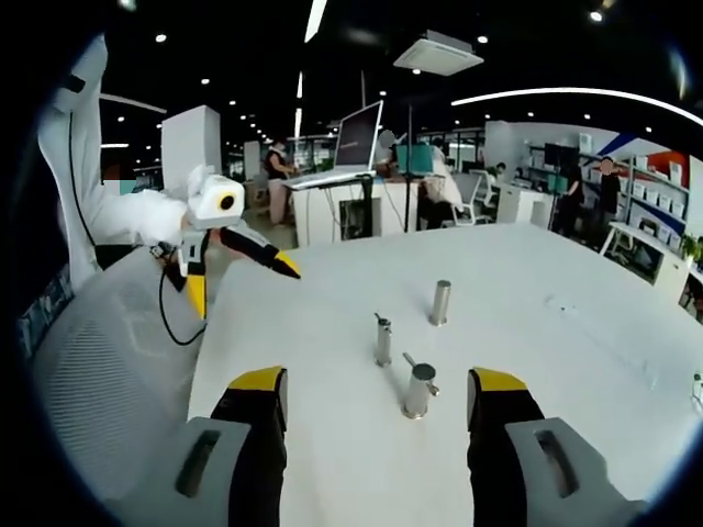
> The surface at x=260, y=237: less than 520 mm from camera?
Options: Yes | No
Yes
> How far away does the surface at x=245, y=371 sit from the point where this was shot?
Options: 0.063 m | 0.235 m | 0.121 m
0.235 m
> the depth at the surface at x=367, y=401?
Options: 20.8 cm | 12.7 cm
20.8 cm
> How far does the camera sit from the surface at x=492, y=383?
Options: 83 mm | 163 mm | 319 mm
83 mm
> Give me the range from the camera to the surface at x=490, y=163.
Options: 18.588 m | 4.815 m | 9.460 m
4.815 m
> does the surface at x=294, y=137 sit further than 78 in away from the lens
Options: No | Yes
Yes
